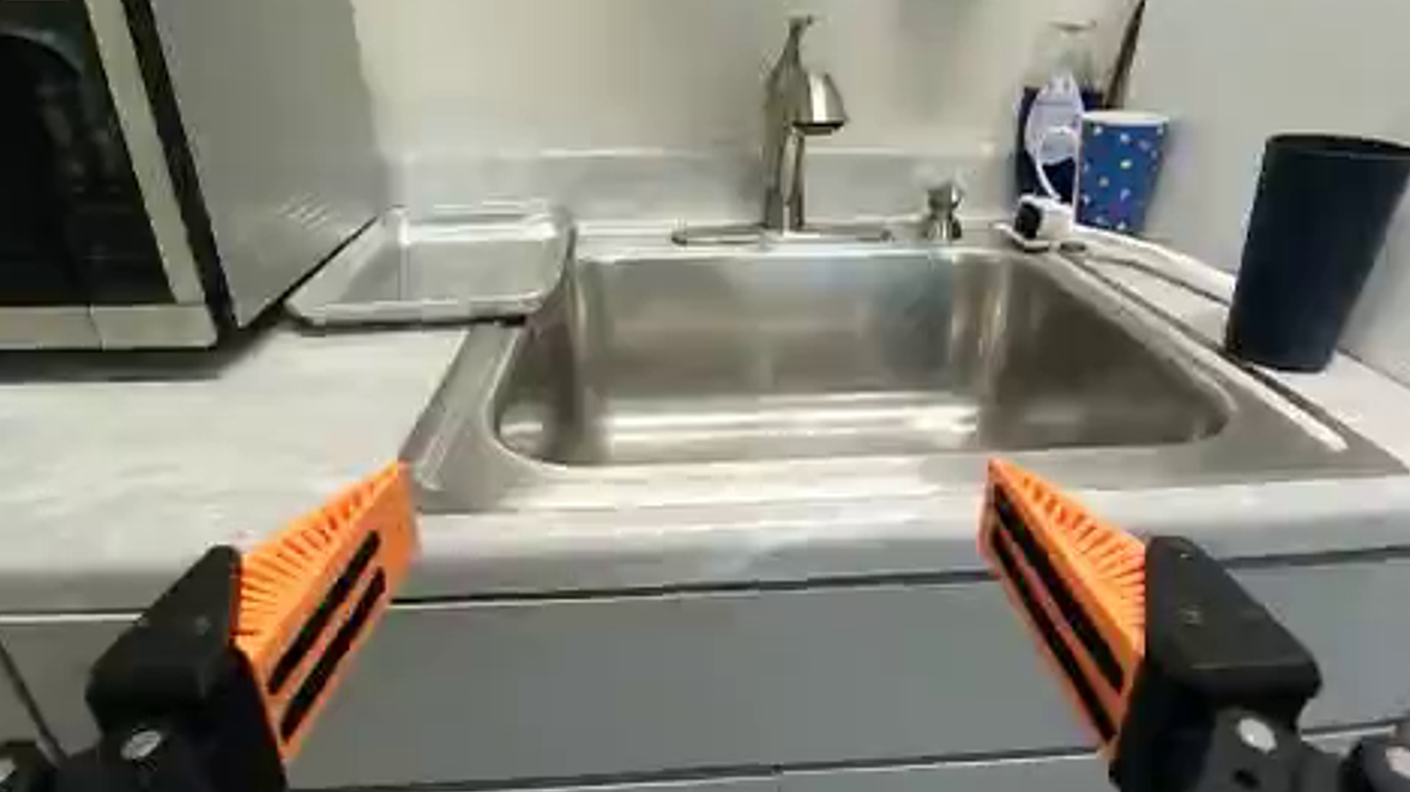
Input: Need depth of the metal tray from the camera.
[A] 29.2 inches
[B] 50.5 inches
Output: [A] 29.2 inches
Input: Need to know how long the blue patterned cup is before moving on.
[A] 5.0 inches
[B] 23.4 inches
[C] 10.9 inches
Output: [A] 5.0 inches
